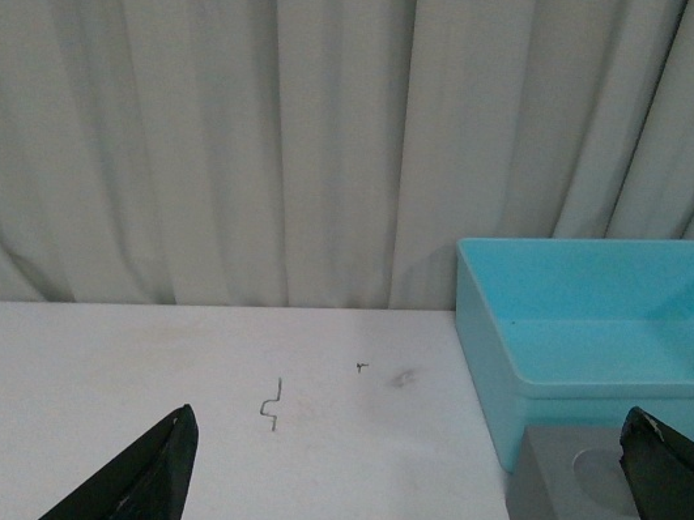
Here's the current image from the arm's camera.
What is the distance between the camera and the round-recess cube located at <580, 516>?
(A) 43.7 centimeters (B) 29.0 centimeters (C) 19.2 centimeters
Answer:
B
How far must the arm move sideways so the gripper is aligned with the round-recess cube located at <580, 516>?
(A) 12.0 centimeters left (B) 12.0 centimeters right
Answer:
B
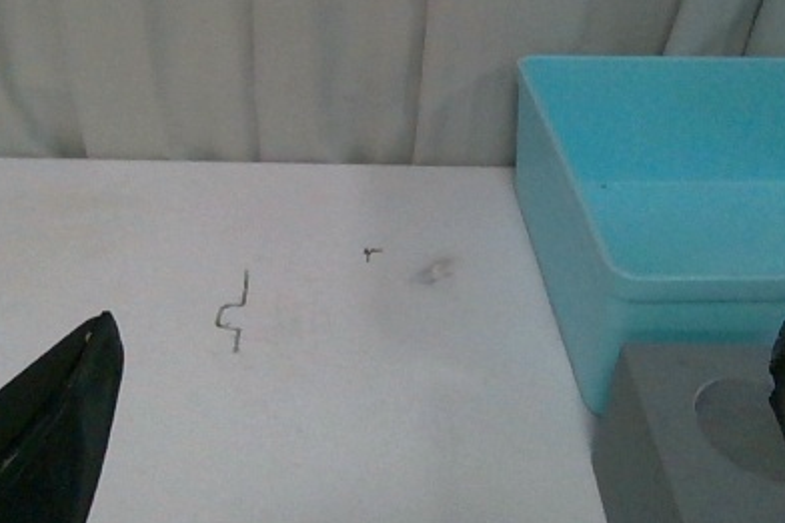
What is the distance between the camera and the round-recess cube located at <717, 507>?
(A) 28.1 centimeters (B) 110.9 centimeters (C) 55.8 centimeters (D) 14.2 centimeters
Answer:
A
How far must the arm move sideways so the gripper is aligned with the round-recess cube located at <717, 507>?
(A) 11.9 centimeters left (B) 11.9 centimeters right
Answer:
B
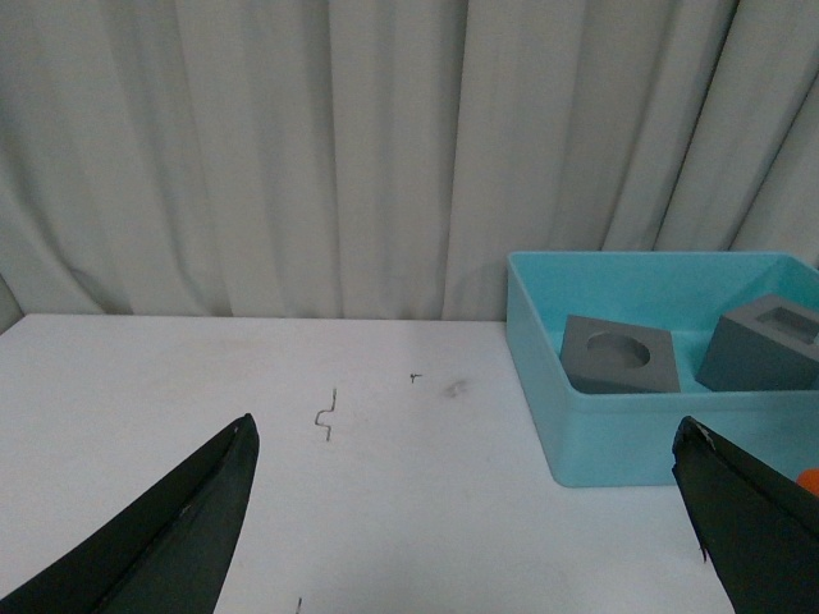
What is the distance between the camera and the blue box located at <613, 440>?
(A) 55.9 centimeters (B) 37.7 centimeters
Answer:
B
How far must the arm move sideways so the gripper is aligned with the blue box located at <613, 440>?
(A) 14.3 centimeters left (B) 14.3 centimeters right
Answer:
B
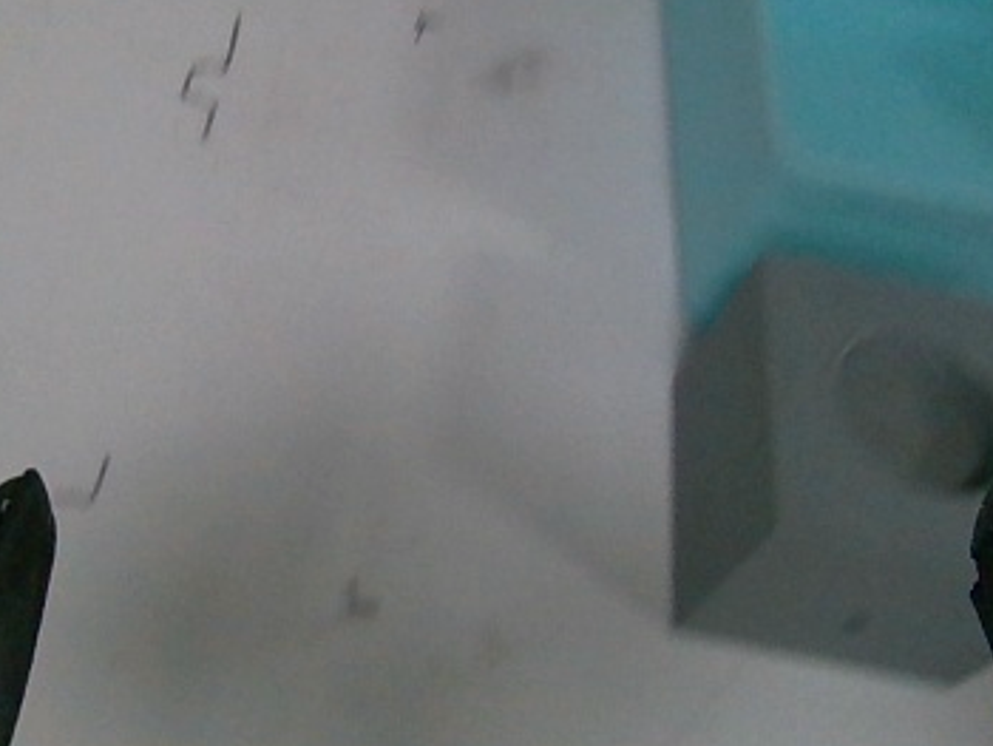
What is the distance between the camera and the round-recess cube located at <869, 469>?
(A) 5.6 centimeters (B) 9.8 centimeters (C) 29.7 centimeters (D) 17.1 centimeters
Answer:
C
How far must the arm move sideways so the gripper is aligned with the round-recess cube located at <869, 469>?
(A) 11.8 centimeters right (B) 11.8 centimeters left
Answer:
A
